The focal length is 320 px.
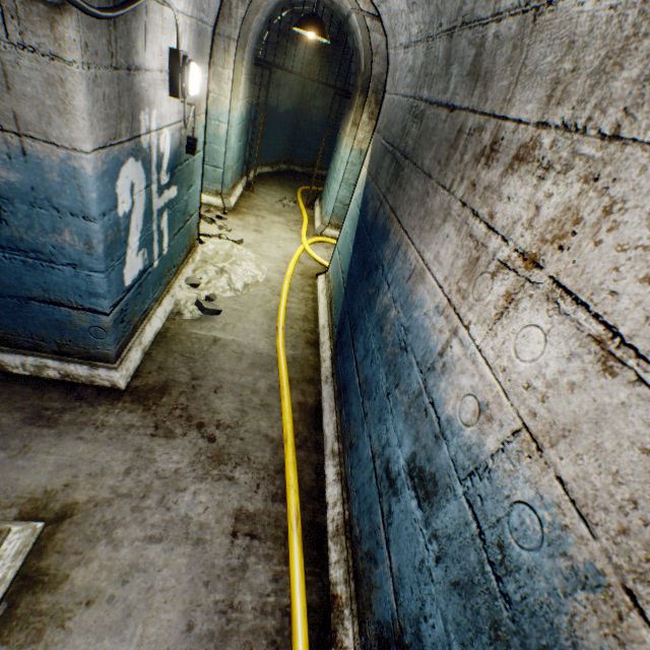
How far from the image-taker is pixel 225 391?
2.66 m

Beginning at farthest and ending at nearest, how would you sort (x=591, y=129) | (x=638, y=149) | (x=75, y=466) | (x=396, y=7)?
1. (x=396, y=7)
2. (x=75, y=466)
3. (x=591, y=129)
4. (x=638, y=149)

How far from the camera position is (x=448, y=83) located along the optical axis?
1.78 meters

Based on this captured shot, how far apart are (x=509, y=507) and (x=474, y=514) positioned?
0.15m

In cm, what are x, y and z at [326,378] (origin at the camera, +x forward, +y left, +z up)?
(300, -1, -49)

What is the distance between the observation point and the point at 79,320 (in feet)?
6.93

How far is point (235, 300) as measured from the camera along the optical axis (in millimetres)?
3674

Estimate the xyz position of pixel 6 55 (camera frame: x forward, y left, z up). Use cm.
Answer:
(132, 129, 109)

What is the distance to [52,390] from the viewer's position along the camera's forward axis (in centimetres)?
225

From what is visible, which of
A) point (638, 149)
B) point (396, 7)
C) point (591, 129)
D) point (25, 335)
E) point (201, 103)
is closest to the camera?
point (638, 149)

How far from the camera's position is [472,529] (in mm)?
1014

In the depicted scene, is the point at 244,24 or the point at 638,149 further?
the point at 244,24

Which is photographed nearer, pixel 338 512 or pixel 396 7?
pixel 338 512

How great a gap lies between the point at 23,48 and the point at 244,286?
8.73ft

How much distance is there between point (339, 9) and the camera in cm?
454

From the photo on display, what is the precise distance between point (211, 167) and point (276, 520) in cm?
522

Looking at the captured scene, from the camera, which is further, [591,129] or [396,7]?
[396,7]

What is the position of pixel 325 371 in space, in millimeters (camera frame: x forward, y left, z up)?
(3076, -5, -437)

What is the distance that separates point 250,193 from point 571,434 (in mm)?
6916

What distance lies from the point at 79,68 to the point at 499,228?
182cm

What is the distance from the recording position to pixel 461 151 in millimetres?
1551

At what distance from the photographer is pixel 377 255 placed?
2486 millimetres

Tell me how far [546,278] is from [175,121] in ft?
9.18
